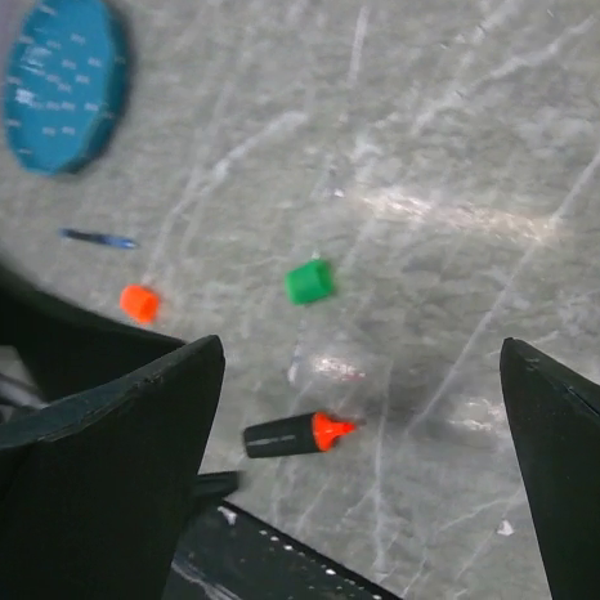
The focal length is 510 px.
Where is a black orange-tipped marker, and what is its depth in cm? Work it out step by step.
Pixel: (308, 433)
Edge pixels: (297, 416), (302, 454)
Apparent size = √((302 − 297)² + (454 − 416)²) = 38 px
Real size ≈ 2.7 cm
Distance = focal length × real size / apparent size = 510 × 2.7 / 38 = 36.2 cm
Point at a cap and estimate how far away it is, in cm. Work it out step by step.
Pixel: (139, 300)
Edge pixels: (132, 317), (146, 288)
Apparent size = √((146 − 132)² + (317 − 288)²) = 32 px
Real size ≈ 2.9 cm
Distance = focal length × real size / apparent size = 510 × 2.9 / 32 = 46.2 cm
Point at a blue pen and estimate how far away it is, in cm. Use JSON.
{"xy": [97, 238], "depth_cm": 49.7}
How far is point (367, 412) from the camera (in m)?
0.346
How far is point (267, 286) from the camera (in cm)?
39.4
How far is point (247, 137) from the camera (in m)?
0.410
